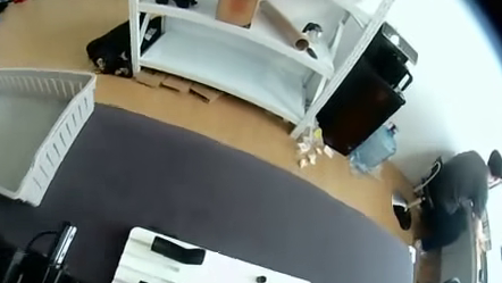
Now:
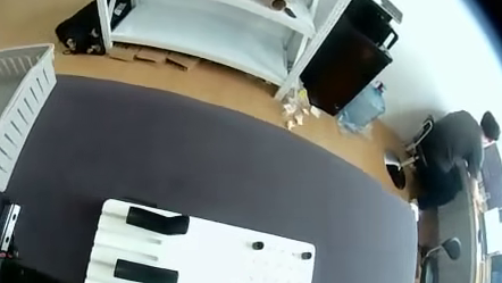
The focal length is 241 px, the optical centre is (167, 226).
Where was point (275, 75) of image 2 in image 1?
[292, 114]
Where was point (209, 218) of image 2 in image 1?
[222, 253]
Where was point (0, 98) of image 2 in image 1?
[39, 116]
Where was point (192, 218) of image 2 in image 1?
[208, 252]
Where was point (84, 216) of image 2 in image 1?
[112, 240]
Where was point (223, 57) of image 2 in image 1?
[244, 92]
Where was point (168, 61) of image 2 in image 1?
[192, 92]
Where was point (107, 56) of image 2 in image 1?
[134, 80]
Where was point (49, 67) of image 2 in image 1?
[90, 96]
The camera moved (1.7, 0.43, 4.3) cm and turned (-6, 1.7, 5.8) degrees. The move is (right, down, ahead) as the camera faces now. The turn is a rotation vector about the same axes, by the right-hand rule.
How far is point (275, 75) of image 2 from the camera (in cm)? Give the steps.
Match in image 1: (292, 114)
Lens distortion: too large to triangulate
Estimated depth ≈ 110.7 cm
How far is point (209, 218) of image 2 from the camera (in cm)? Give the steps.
Match in image 1: (222, 253)
Lens distortion: small
Without the rotation = (222, 253) rotated by (6, -1.7, -5.8) degrees = (215, 222)
Shift in x = 215 - 209 = 6 px, too small to triangulate
Estimated depth ≈ 29.9 cm
